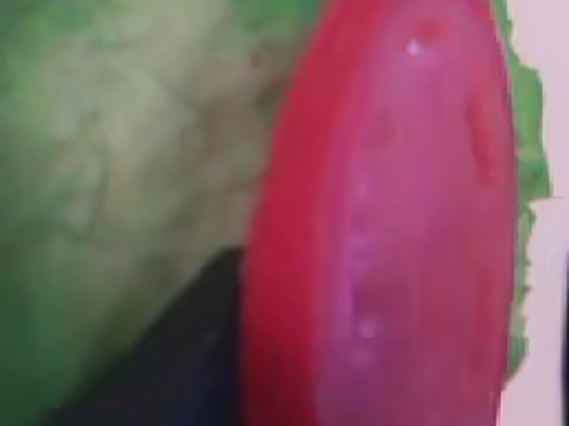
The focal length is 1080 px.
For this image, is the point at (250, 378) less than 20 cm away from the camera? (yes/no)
Yes

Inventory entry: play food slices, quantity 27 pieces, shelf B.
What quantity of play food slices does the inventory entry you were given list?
The entry lists 27 pieces.

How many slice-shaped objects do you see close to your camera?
Just one

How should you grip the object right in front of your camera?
Close on it gently by its opposite edges and avoid squeezing harder than needed to hold it.

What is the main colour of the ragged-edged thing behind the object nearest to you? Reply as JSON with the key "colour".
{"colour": "green"}

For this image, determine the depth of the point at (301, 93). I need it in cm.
The point at (301, 93) sits about 10.3 cm away.

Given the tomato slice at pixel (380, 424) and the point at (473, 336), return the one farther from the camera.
The more distant is the point at (473, 336).

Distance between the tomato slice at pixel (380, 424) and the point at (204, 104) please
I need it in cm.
It comes to 5.5 cm.

